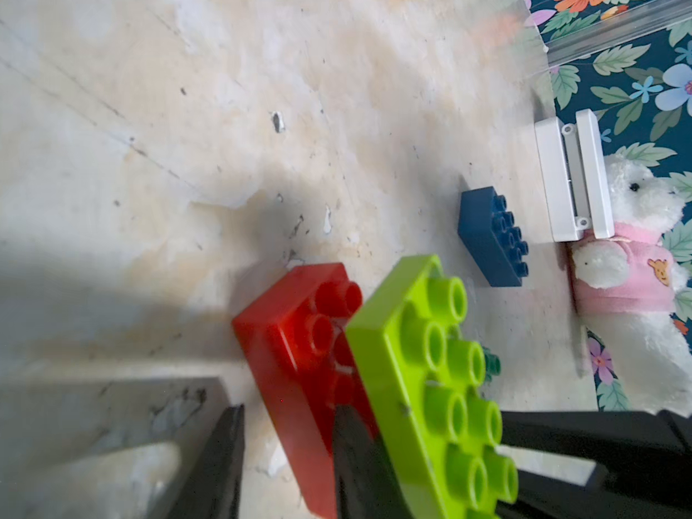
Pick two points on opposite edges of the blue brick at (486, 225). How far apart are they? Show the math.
Actual span ≈ 6.8 cm
Edges: (469, 190), (515, 286)
Span in pixels = sqrt((515 - 469)^2 + (286 - 190)^2) = 106 px
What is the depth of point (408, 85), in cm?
19.7
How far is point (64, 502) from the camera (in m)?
0.068
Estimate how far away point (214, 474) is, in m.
0.069
